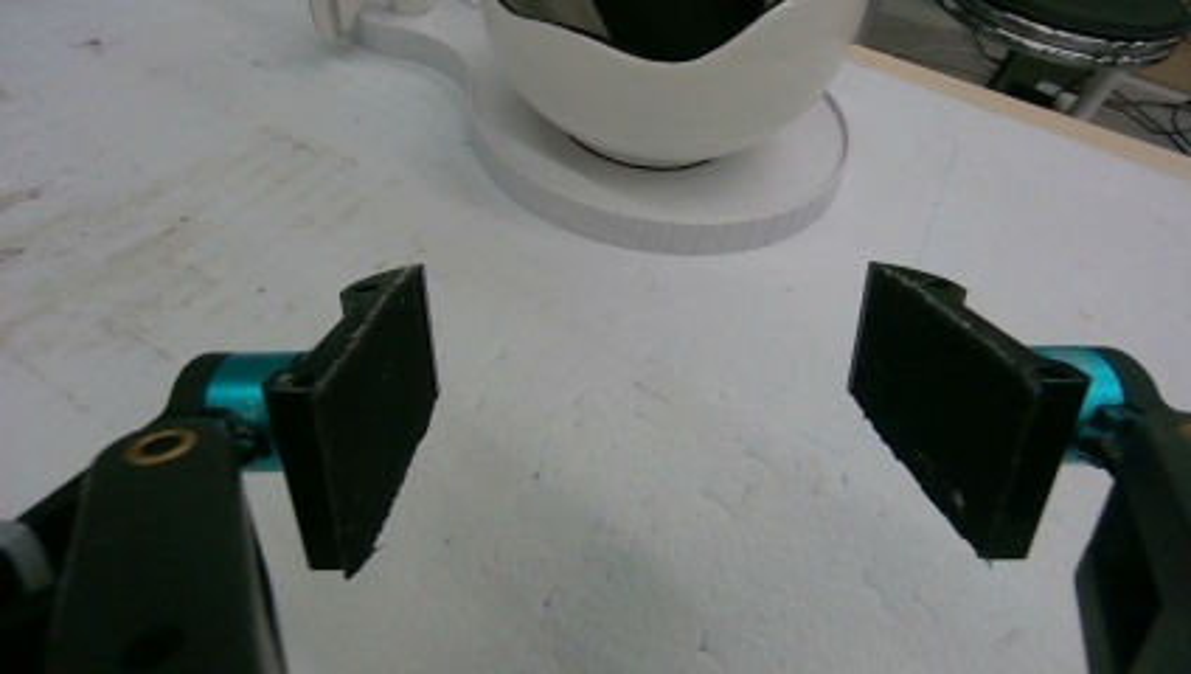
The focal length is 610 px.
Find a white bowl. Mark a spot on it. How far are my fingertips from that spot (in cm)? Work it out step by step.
Where the fingertips would meet: pixel (643, 371), depth ≈ 11.2 cm
White bowl: pixel (658, 113), depth ≈ 19.2 cm
Ahead = object depth - fingertip depth = 19.2 - 11.2 = 8.0 cm
Right of the fingertips ≈ 1.1 cm
Down from the fingertips ≈ -7.7 cm
Distance = √(ahead² + right² + down²) = √(8.0² + 1.1² + (-7.7)²) = 11.2 cm
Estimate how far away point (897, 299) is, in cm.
10.0
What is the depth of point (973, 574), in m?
0.159
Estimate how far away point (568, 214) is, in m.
0.226
